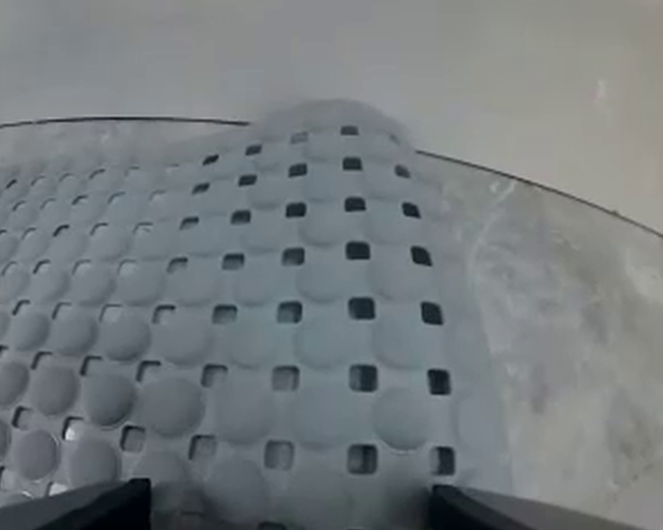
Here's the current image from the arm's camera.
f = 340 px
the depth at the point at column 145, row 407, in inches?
3.8
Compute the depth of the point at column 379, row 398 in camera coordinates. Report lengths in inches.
4.0
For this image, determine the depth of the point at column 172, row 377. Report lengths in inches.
4.0
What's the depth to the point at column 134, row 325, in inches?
4.4
